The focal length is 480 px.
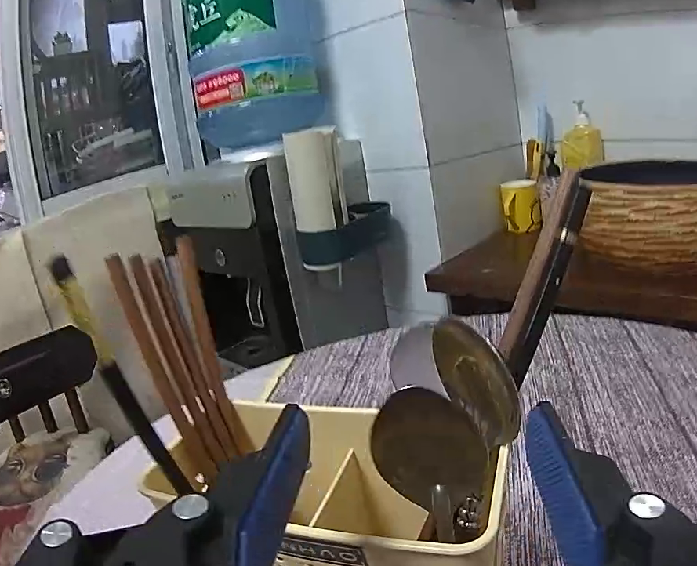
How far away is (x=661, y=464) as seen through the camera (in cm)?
29.1

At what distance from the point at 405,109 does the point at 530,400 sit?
0.601 meters

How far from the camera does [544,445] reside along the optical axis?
0.101 metres

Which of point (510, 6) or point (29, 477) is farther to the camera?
point (510, 6)

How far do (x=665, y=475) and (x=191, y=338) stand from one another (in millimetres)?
331

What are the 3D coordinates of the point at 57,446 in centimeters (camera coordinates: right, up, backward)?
(-50.0, -26.6, -67.3)

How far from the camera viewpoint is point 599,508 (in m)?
0.073

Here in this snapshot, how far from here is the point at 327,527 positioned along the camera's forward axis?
17.9 cm

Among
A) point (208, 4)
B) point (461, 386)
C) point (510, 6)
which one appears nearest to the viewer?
point (461, 386)

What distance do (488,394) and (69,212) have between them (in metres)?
0.950

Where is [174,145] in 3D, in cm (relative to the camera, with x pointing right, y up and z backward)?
(-40.5, 31.1, -102.6)

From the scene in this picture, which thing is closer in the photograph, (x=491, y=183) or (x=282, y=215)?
(x=282, y=215)

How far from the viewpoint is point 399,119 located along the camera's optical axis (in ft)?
2.800

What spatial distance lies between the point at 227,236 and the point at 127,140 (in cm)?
38.9

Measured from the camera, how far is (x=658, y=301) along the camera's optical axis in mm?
557

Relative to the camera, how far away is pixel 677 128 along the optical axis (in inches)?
31.86

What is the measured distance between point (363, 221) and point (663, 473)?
0.636 meters

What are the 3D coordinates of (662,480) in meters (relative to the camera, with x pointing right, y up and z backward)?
(0.222, -0.145, -0.273)

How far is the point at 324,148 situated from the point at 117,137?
1.793 feet

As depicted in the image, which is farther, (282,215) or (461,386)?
(282,215)

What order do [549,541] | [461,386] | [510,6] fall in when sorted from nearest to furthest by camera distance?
1. [461,386]
2. [549,541]
3. [510,6]

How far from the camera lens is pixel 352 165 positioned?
3.048 feet

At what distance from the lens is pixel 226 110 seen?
2.713 ft
